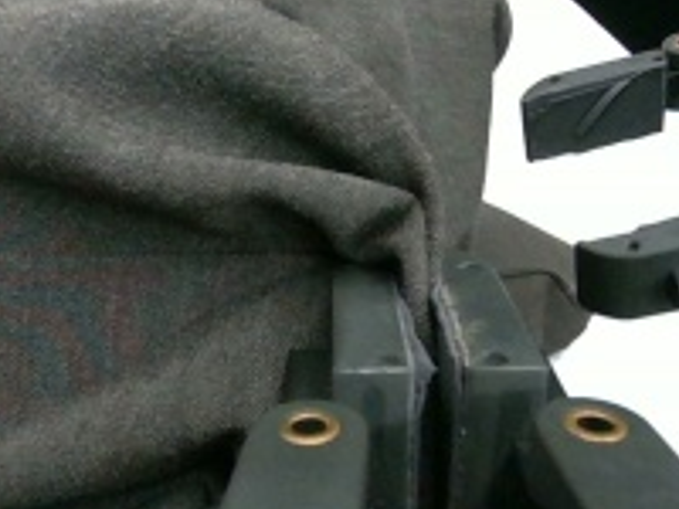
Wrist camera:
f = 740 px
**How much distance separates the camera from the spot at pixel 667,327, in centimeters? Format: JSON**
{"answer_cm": 35.9}

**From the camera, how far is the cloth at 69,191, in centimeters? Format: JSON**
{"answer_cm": 9.0}

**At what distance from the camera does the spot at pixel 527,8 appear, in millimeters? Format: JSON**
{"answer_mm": 456}

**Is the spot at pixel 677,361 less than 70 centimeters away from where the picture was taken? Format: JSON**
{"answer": true}

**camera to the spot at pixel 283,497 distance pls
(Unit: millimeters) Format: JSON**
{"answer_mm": 62}

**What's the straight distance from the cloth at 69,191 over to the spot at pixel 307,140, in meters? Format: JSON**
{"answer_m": 0.030}

